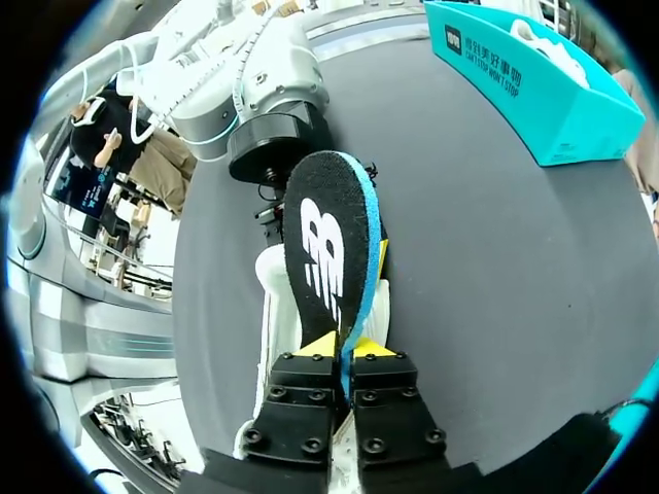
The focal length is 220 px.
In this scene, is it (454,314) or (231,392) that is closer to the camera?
(454,314)

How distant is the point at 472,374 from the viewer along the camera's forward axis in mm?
155

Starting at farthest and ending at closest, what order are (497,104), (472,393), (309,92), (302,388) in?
(497,104) > (309,92) > (472,393) > (302,388)

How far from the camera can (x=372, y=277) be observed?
81 mm

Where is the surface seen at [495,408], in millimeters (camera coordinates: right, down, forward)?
(149, 154, 133)

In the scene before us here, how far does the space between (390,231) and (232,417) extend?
0.34 m

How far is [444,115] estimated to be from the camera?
0.779 feet

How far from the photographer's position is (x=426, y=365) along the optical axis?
173mm

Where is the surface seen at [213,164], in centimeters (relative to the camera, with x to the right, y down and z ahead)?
(-30.5, -20.6, 40.1)

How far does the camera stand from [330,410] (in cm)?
6.2

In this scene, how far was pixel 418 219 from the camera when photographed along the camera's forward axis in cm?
21.4

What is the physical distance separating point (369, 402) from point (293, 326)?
0.393ft

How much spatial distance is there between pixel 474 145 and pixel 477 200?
0.270 ft

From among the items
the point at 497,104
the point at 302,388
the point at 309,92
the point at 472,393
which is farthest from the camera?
the point at 497,104

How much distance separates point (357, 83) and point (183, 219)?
0.47m

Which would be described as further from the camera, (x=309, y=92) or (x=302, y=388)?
(x=309, y=92)

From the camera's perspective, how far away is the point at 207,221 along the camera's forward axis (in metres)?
0.34

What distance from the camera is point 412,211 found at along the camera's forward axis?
218 mm

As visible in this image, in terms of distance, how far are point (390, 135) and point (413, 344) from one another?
0.833ft

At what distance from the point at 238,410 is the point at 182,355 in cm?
16.7

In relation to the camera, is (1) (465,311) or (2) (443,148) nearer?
(1) (465,311)

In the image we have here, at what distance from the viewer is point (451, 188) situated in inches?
8.26

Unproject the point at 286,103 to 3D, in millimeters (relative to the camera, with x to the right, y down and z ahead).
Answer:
(-58, -146, 168)
